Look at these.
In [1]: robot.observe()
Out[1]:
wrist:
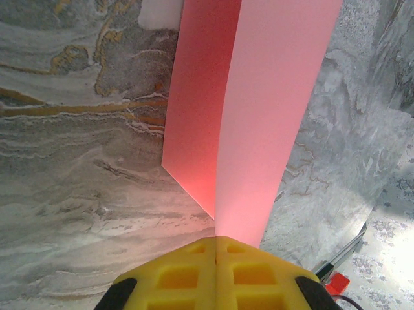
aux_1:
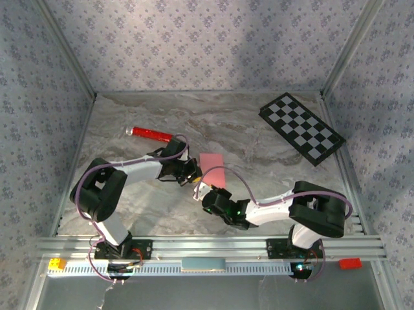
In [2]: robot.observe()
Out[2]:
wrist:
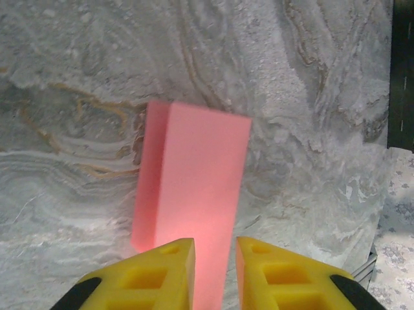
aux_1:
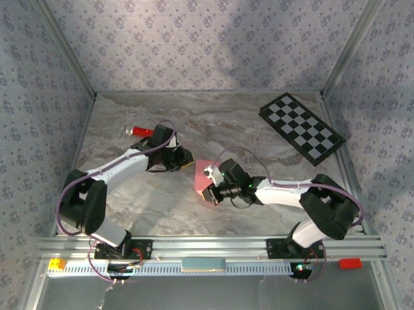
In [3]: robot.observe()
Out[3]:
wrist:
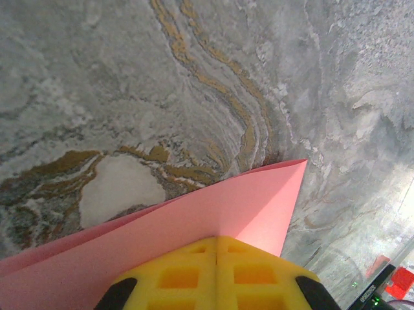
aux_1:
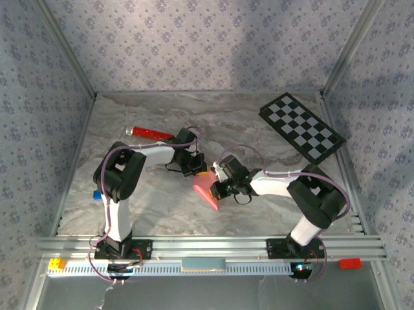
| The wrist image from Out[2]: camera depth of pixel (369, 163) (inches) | 17.6 |
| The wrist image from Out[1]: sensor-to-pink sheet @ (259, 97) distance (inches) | 3.5 |
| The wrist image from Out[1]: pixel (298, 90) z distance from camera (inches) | 4.2 |
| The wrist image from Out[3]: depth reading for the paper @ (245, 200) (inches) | 3.6 |
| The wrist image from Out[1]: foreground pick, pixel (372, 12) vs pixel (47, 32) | pixel (47, 32) |
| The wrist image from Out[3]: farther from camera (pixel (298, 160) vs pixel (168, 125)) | pixel (298, 160) |
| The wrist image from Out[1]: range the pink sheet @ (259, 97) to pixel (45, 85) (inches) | 2.5 |
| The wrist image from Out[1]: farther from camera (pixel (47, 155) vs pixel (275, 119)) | pixel (275, 119) |
